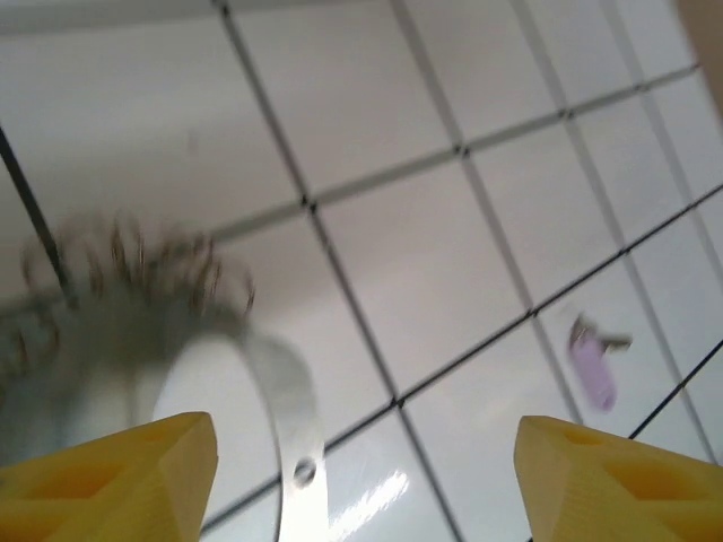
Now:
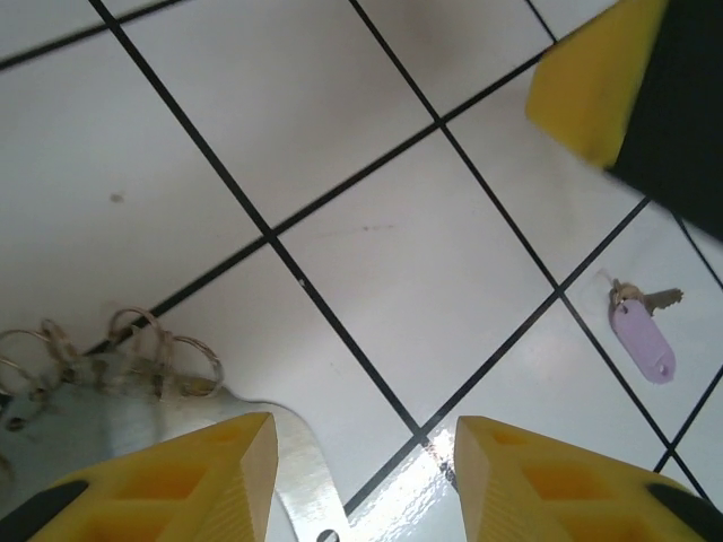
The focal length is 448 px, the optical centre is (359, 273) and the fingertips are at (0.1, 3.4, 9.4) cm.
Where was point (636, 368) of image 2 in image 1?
[584, 394]
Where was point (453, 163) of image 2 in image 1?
[463, 190]
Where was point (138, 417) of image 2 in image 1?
[175, 325]
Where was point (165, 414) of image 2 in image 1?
[198, 330]
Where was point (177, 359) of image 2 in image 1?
[218, 287]
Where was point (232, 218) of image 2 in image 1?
[276, 179]
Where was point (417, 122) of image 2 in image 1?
[437, 141]
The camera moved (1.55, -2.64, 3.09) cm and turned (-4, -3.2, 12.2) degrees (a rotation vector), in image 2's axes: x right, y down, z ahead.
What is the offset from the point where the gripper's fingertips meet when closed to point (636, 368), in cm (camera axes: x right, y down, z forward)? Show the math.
Same point in image 1: (584, 394)
Lens distortion: small
Without the rotation = (584, 394) rotated by (4, 3.2, -12.2) degrees = (631, 311)
Parallax in y = 311 - 368 = -57 px
Pixels from centre = 311 - 273 = 38 px
Depth = (focal length * move down - pixels from centre * move ahead) / parallax = (448 * (-2.64) - 38 * 3.09) / (-57) = (-1182.72 - 117.42) / (-57) = -1300.14 / (-57) = 22.8 cm
Right of the camera ~ 14.3 cm
Down from the camera ~ 4.9 cm
From the fingertips = (right, down, depth) - fingertips = (14.3, 4.9, 22.8) - (0.1, 3.4, 9.4) = (14.2, 1.5, 13.4) cm
Between the fingers? no
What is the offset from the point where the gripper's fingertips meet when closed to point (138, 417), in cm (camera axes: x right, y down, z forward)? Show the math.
Same point in image 1: (175, 325)
Lens distortion: small
Without the rotation = (175, 325) rotated by (4, 3.2, -12.2) degrees = (216, 327)
Parallax in y = 327 - 417 = -90 px
Pixels from centre = 327 - 273 = 54 px
Depth = (focal length * move down - pixels from centre * move ahead) / parallax = (448 * (-2.64) - 54 * 3.09) / (-90) = (-1182.72 - 166.86) / (-90) = -1349.58 / (-90) = 15.0 cm
Right of the camera = (x - centre x) * depth / focal length = (138 - 359) * 15.0 / 448 = -7.4 cm
Down from the camera = (y - centre y) * depth / focal length = (417 - 273) * 15.0 / 448 = 4.8 cm
From the fingertips = (right, down, depth) - fingertips = (-7.4, 4.8, 15.0) - (0.1, 3.4, 9.4) = (-7.5, 1.4, 5.6) cm
Between the fingers? no
